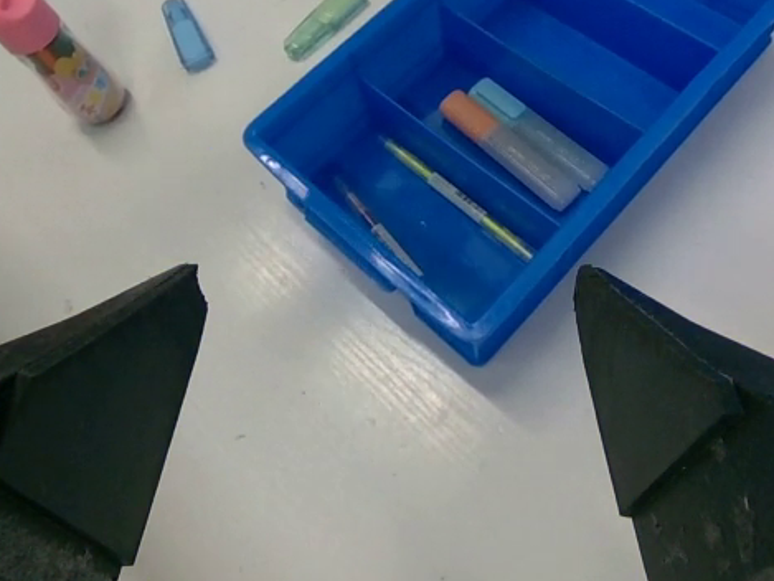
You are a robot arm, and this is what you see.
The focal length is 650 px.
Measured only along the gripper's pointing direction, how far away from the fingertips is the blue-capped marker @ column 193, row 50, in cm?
approximately 35.3 cm

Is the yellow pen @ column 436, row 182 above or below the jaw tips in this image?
above

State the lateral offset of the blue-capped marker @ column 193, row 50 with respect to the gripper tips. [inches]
left by 6.9 in

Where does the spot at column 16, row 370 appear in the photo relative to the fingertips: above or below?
below

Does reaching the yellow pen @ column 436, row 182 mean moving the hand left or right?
right

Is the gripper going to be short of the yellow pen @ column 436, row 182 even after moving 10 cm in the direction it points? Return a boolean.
true

